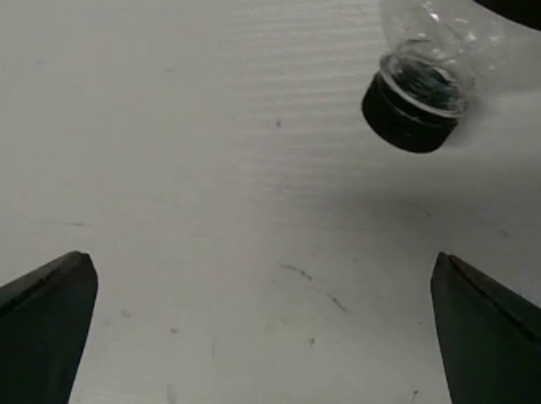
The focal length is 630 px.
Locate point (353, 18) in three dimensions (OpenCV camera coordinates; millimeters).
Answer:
(30, -66, 223)

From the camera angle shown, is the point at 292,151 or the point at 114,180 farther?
the point at 114,180

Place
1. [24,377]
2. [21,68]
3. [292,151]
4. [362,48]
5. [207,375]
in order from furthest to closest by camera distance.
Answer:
1. [207,375]
2. [21,68]
3. [292,151]
4. [362,48]
5. [24,377]

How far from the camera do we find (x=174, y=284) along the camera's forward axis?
30.5 centimetres

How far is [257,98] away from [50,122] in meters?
0.106

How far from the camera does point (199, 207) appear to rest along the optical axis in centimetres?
28.0

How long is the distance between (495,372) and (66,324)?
0.281 ft

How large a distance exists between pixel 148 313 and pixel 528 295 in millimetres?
180

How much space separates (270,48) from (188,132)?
53 millimetres

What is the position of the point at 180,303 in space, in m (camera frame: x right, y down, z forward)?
(-0.043, 0.049, 0.308)

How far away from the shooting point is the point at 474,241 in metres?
0.239

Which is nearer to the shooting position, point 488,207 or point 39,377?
point 39,377

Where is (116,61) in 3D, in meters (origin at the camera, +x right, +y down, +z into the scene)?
(-0.065, -0.059, 0.267)

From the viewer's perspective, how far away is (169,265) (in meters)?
0.300

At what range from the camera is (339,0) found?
22.2 centimetres

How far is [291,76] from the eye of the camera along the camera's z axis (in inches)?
9.44

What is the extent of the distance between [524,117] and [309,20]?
8.4 cm

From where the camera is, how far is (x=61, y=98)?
0.934ft

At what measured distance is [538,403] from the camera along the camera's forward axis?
0.087 meters

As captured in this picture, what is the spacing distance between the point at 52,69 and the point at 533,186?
0.679 ft

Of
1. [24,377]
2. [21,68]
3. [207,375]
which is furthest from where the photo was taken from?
[207,375]

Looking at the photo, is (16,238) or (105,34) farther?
(16,238)

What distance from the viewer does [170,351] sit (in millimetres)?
323
